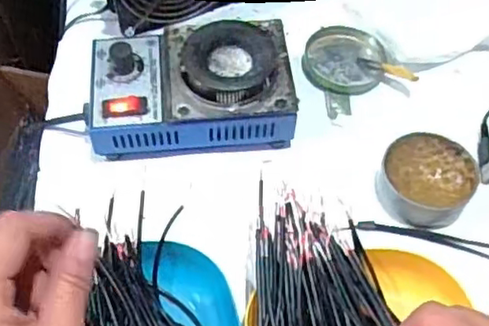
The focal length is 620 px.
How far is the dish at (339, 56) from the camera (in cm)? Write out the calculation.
Edge pixels: (301, 60), (387, 60)
True size ~ 7.1 cm
Size in the image = 387 - 301 = 86 px
Depth = focal length * true size / size in the image = 620 * 7.1 / 86 = 51.2 cm
